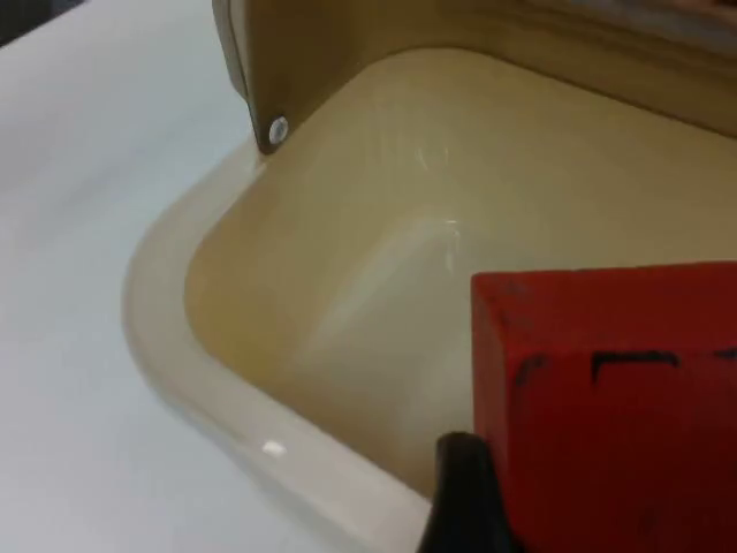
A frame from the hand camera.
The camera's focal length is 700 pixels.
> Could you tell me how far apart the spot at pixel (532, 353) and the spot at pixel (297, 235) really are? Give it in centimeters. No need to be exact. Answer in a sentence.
A string stretched from the spot at pixel (532, 353) to the spot at pixel (297, 235) would measure 28 cm.
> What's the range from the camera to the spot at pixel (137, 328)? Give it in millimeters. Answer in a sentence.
From the viewpoint of this photo, the spot at pixel (137, 328) is 266 mm away.
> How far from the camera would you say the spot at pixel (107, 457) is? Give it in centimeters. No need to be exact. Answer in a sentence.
The camera is separated from the spot at pixel (107, 457) by 37 cm.
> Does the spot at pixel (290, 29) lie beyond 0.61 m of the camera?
No.
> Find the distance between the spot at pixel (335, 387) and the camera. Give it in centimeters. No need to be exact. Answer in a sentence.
The camera is separated from the spot at pixel (335, 387) by 39 cm.
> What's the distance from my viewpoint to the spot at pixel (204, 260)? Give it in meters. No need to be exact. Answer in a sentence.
The z-distance from the camera to the spot at pixel (204, 260) is 0.30 m.
